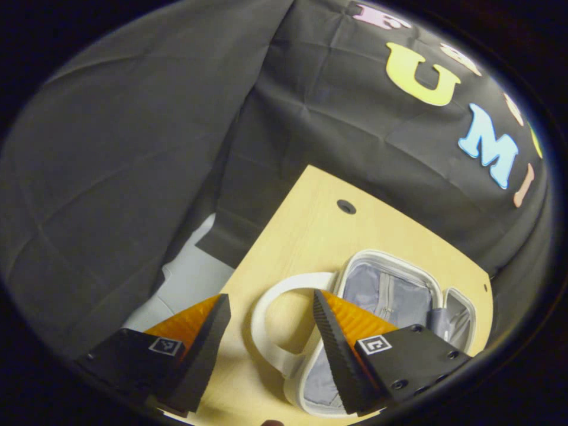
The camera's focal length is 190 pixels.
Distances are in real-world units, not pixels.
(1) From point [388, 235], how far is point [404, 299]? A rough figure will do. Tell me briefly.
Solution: Roughly 28 centimeters.
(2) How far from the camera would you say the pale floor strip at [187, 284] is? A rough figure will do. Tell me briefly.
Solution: Roughly 100 centimeters.
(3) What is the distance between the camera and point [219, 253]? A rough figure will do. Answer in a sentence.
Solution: The depth is 121 centimeters.
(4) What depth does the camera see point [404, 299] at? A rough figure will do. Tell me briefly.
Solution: Around 30 centimeters.
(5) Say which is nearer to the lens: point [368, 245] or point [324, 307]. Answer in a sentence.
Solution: It's point [324, 307].
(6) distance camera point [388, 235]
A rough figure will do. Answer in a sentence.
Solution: It's roughly 54 centimeters from the lens.
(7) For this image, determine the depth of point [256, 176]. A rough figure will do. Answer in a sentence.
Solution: The camera is 101 centimeters from point [256, 176].
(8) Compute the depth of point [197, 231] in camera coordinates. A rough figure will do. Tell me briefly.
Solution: 123 centimeters or so.
